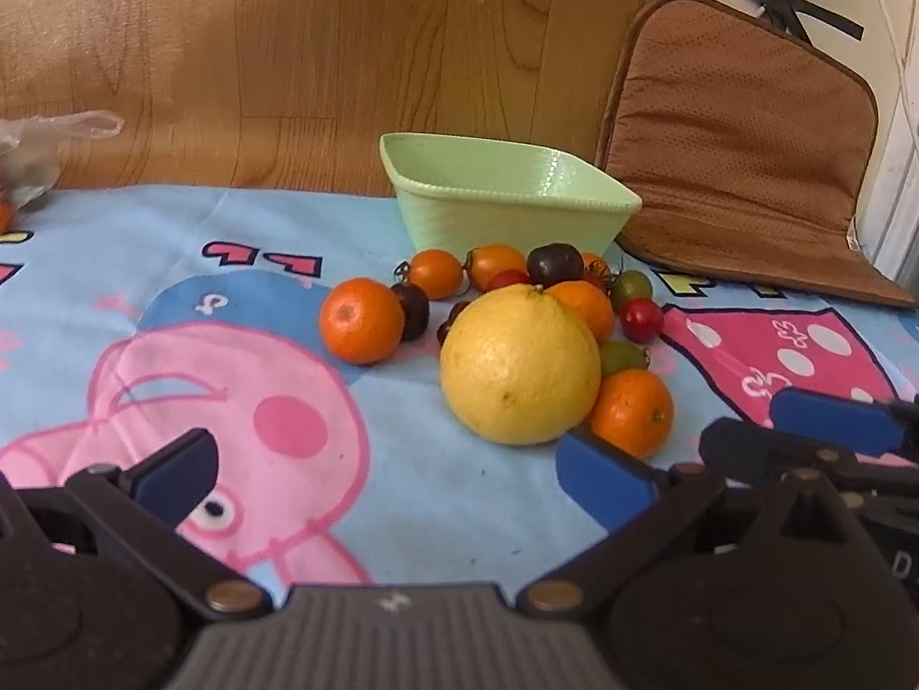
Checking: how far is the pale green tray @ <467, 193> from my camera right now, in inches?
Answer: 11.9
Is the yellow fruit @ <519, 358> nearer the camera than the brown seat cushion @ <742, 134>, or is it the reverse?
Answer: yellow fruit
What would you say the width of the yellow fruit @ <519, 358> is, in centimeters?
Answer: 6.2
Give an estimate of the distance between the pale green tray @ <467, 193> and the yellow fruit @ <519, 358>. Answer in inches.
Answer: 5.6
